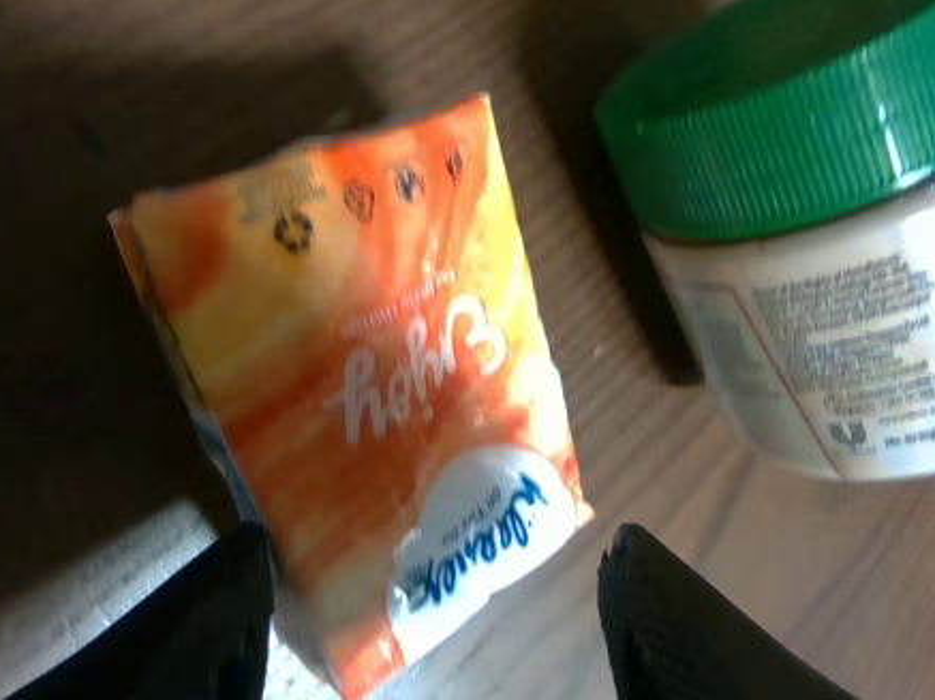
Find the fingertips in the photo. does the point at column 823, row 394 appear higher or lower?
higher
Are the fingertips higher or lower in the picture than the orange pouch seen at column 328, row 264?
lower
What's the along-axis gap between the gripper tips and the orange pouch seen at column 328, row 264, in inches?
0.4 inches
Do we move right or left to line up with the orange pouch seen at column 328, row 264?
left
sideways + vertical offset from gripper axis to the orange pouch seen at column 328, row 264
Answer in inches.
left by 0.5 inches and up by 1.6 inches
